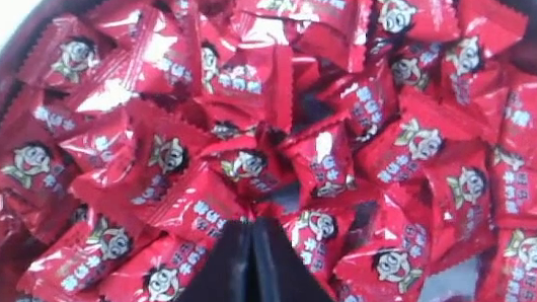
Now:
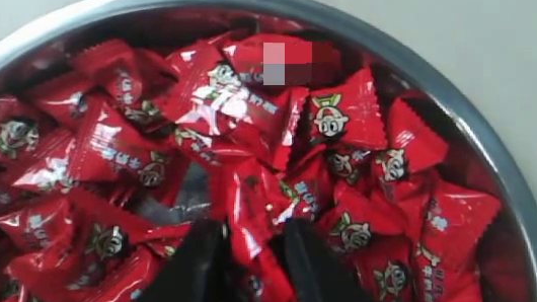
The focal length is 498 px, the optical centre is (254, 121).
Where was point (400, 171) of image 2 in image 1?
[474, 60]
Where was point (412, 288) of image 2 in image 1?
[492, 195]
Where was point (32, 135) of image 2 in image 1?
[93, 58]
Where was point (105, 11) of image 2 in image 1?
out of view
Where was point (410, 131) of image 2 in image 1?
[485, 14]
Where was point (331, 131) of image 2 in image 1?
[397, 26]
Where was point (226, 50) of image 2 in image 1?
out of view
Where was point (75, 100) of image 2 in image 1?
[134, 20]
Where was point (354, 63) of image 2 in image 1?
out of view
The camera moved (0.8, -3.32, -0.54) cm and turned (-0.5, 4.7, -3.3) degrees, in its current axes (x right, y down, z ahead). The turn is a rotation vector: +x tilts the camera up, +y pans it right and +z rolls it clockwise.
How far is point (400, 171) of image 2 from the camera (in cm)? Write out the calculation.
In image 1: (474, 60)
Lens distortion: small
Without the rotation = (474, 60) rotated by (0.5, -4.7, 3.3) degrees = (430, 69)
Parallax in y = 69 - 171 = -102 px
Pixels from centre = 69 - 121 = -52 px
Depth = (focal length * move down - pixels from centre * move ahead) / parallax = (498 * (-3.32) - (-52) * (-0.54)) / (-102) = (-1653.36 - 28.08) / (-102) = -1681.44 / (-102) = 16.5 cm
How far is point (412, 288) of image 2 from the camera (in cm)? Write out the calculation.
In image 1: (492, 195)
Lens distortion: small
Without the rotation = (492, 195) rotated by (0.5, -4.7, 3.3) degrees = (439, 200)
Parallax in y = 200 - 288 = -88 px
Pixels from centre = 200 - 121 = 79 px
Depth = (focal length * move down - pixels from centre * move ahead) / parallax = (498 * (-3.32) - 79 * (-0.54)) / (-88) = (-1653.36 - (-42.66)) / (-88) = -1610.7 / (-88) = 18.3 cm
